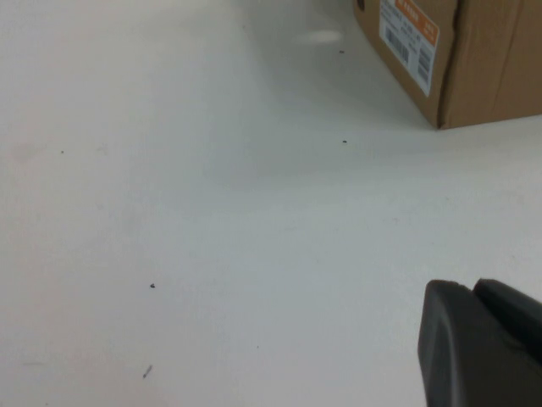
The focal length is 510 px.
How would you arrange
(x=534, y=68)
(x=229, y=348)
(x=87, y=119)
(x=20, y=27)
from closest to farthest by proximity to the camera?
(x=229, y=348) → (x=534, y=68) → (x=87, y=119) → (x=20, y=27)

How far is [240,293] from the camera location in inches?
10.56

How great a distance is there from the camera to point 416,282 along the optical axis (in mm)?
266

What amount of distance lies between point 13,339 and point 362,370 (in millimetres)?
171

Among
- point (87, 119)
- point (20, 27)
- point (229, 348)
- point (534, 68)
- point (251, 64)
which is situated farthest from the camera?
point (20, 27)

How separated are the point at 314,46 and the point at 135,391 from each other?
35.0cm

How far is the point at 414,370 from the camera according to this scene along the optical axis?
0.230 m

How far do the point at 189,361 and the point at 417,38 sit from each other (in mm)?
266

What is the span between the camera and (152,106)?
1.360ft

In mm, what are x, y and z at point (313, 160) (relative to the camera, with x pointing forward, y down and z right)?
(348, -37, 31)

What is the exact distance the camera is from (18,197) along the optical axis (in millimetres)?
341

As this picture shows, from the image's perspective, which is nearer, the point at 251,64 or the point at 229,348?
the point at 229,348

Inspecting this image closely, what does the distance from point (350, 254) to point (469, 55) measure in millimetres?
149

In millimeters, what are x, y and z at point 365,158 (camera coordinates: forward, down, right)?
(345, -38, 65)

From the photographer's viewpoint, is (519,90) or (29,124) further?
(29,124)

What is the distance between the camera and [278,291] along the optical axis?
0.268m

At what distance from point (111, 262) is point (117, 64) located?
25.0 cm

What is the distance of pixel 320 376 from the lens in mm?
231

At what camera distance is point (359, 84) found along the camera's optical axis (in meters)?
0.417

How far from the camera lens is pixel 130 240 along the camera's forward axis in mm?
303

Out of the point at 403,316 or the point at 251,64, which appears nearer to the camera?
the point at 403,316

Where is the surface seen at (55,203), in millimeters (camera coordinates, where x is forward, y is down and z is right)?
(333, -7, -137)

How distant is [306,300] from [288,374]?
0.138ft
